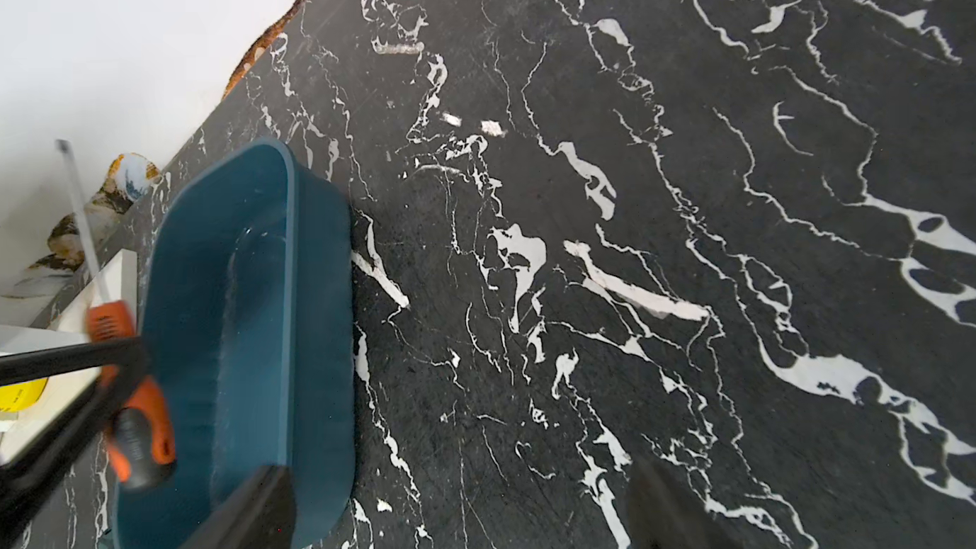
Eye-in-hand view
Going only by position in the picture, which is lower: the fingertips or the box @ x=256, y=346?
The fingertips.
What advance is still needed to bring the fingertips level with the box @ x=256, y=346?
~22.4 centimeters.
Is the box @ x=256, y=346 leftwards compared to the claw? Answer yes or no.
Yes.
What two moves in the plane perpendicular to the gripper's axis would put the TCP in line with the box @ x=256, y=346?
Left 16.1 centimeters, down 16.1 centimeters.
